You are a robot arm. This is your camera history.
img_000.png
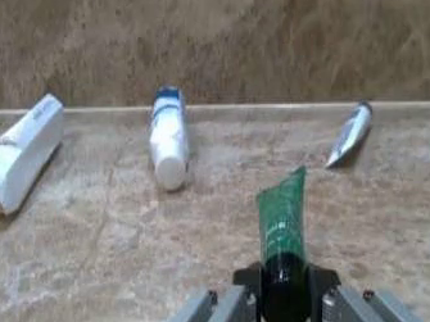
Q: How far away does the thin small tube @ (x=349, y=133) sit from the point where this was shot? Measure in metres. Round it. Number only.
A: 0.40
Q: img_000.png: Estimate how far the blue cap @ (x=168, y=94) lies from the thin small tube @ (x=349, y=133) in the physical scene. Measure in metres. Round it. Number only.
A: 0.20
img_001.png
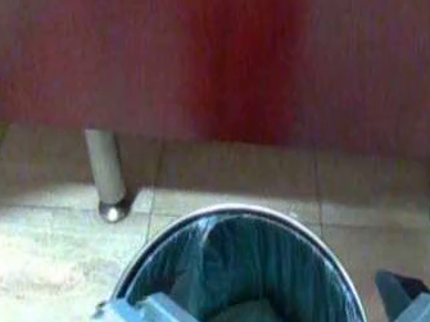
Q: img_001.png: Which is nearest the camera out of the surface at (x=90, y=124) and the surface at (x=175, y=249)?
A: surface at (x=175, y=249)
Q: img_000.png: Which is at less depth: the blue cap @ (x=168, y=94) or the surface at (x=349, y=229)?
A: surface at (x=349, y=229)
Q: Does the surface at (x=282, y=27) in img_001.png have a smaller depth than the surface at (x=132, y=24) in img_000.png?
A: yes
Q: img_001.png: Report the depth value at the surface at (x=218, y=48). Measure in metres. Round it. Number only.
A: 0.48
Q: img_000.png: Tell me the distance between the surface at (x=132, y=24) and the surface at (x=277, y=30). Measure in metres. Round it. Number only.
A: 0.18
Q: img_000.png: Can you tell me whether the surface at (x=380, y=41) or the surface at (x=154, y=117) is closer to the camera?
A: surface at (x=154, y=117)
